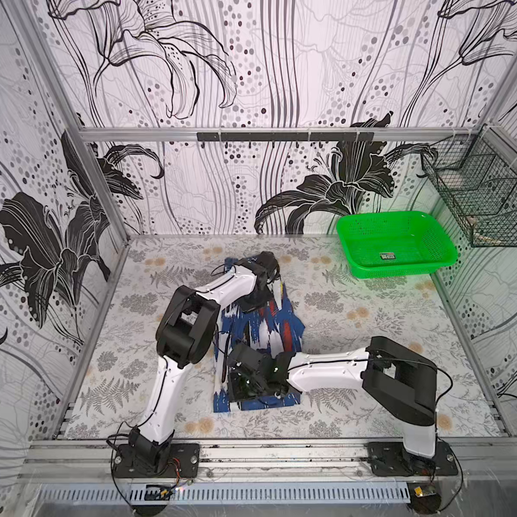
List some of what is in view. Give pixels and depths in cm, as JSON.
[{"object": "green plastic basket", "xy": [372, 247], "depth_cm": 118.5}]
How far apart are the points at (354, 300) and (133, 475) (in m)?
0.784
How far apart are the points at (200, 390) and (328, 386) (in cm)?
42.7
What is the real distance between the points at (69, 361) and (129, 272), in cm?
34.5
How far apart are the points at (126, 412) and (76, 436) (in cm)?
12.3
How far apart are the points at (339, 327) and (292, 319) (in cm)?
15.4
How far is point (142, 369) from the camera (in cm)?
90.8
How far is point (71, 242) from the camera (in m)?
0.936
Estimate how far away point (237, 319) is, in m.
0.985
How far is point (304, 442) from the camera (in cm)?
78.6
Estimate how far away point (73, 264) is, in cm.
95.1
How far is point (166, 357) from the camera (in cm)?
59.9
